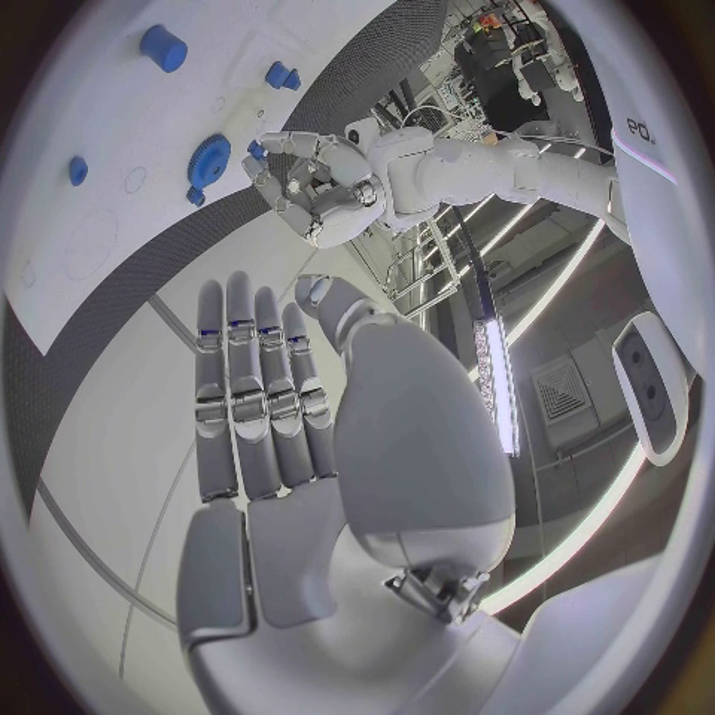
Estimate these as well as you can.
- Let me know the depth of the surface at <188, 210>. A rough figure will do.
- ~0.21 metres
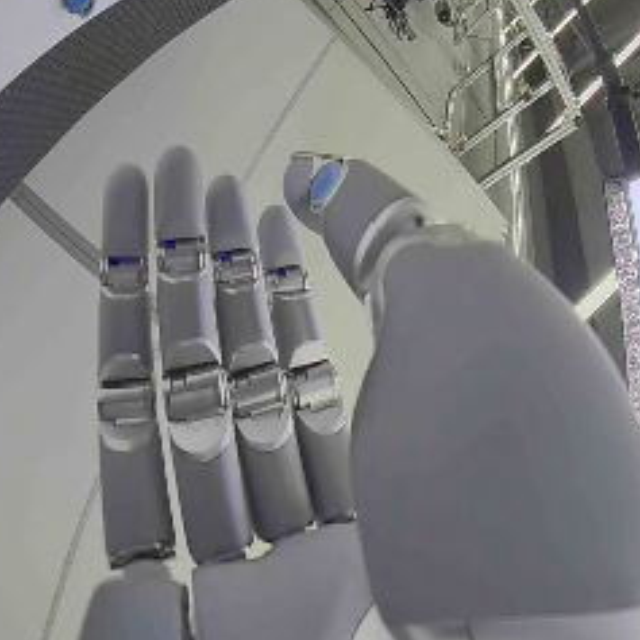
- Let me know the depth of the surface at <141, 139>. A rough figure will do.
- ~1.03 metres
